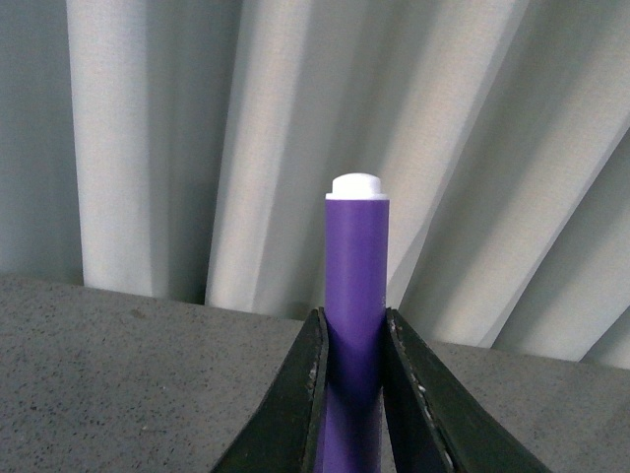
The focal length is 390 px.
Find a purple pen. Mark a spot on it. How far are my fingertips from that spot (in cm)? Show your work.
Where the fingertips would meet: pixel (349, 325), depth ≈ 10.2 cm
Purple pen: pixel (357, 209), depth ≈ 8.7 cm
Ahead = object depth − fingertip depth = 8.7 − 10.2 = -1.5 cm
Right of the fingertips ≈ 0.1 cm
Down from the fingertips ≈ -2.9 cm
Total distance = √(ahead² + right² + down²) = √((-1.5)² + 0.1² + (-2.9)²) = 3.3 cm
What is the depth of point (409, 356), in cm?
7.9
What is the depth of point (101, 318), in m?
0.34
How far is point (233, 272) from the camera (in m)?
0.37
